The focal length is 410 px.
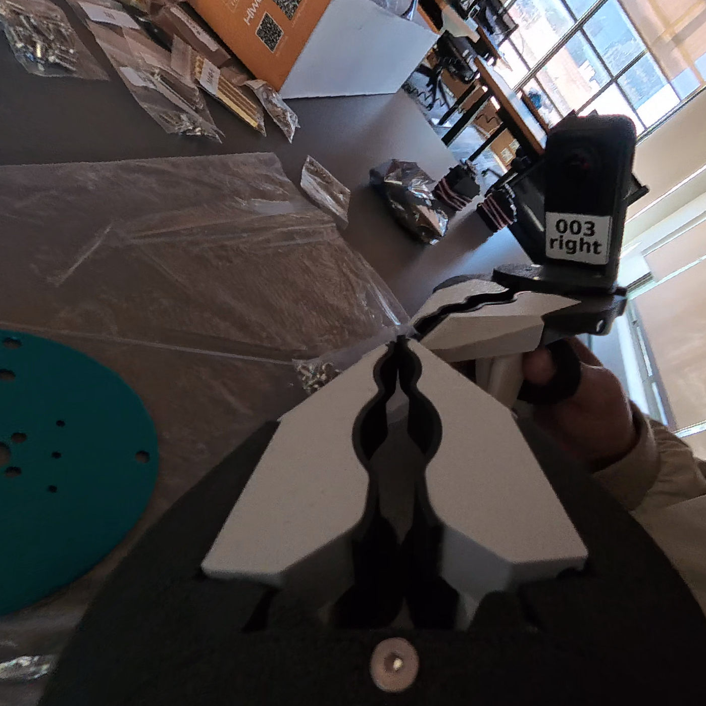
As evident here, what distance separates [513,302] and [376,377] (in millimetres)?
106

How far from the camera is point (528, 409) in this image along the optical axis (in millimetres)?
250

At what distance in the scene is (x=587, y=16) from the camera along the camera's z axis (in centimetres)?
469.9

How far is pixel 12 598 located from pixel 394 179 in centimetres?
34.0

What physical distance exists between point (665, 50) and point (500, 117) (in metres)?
4.124

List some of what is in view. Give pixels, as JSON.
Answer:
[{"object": "large clear plastic sheet", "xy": [155, 264]}]

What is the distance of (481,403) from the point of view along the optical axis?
97 millimetres

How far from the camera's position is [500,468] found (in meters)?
0.078

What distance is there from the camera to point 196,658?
2.00 inches

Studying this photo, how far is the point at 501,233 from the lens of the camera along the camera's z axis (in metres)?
0.594

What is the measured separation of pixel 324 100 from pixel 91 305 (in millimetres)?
335

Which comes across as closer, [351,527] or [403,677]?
[403,677]

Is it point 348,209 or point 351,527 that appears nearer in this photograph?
point 351,527

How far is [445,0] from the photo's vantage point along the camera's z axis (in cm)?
209.1

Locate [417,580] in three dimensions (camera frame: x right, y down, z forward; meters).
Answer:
(0.030, 0.104, 0.175)

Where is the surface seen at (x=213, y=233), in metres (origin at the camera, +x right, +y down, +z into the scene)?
(-0.067, -0.058, 0.220)

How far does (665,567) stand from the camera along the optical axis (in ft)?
0.185

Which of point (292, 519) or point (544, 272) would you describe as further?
point (544, 272)
